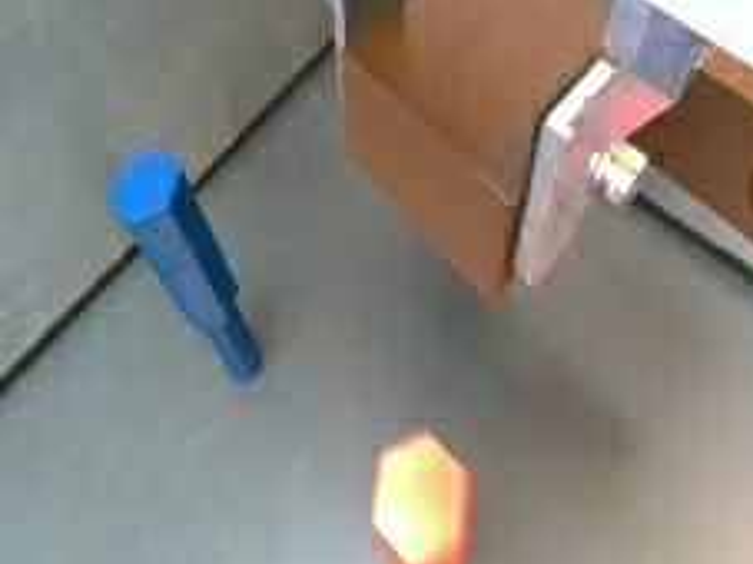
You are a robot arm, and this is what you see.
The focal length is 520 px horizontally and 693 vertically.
the blue post z distance from camera (cm):
15.8
the blue post end-to-end length (cm):
9.7
